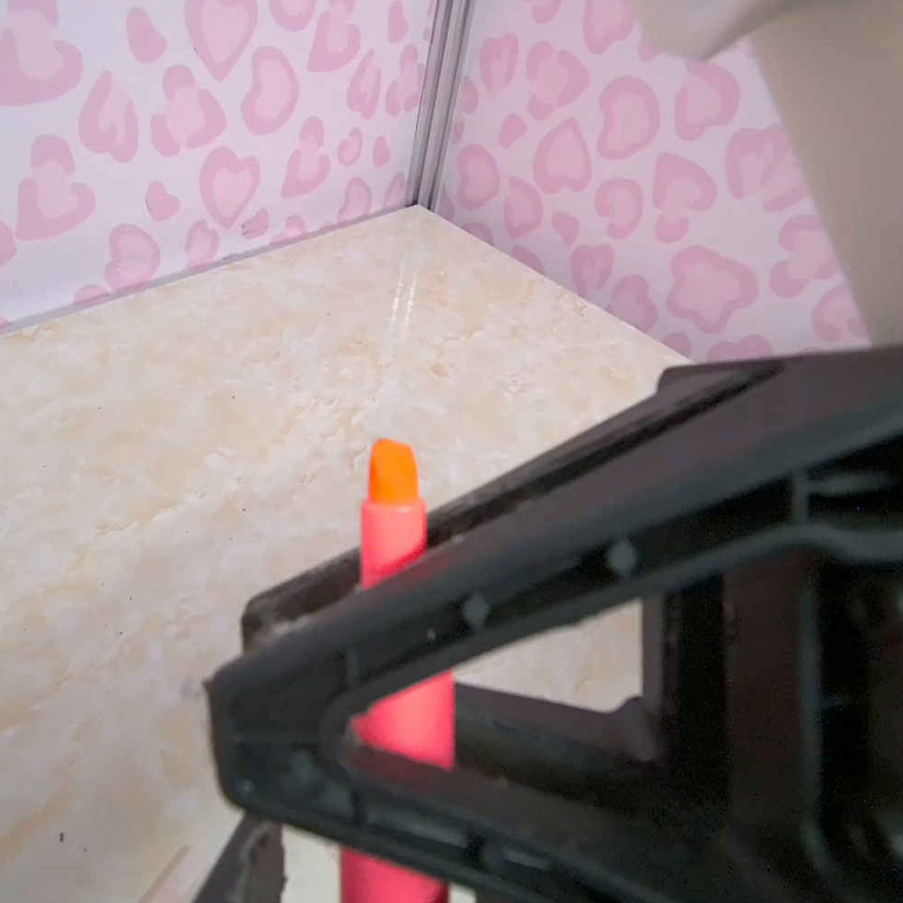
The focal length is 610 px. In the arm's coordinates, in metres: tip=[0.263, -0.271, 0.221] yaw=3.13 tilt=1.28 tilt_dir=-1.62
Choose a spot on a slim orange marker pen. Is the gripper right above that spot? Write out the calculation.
Slim orange marker pen: pixel (394, 902)
Going straight down, the gripper lands at: (369, 833)
Offset right in the picture ~ 0.002 m
Offset up in the picture ~ -0.010 m
Picture right, in the arm's axes = (cos(yaw), sin(yaw)) = (cos(3.13), sin(3.13)) = (-1.000, 0.012)
Picture up, in the arm's axes = (-sin(yaw), cos(yaw)) = (-0.012, -1.000)
Move = offset right * picture right + offset up * picture up = 0.002 * (-1.000, 0.012) + (-0.010) * (-0.012, -1.000) = (-0.002, 0.010) m
Goal = tip + move = (0.263, -0.271) + (-0.002, 0.010) = (0.261, -0.261) m
Distance to move = sqrt((-0.002)**2 + 0.010**2) = 0.010 m
Lined up (within 0.02 m)? 0.010 < 0.02, so yes
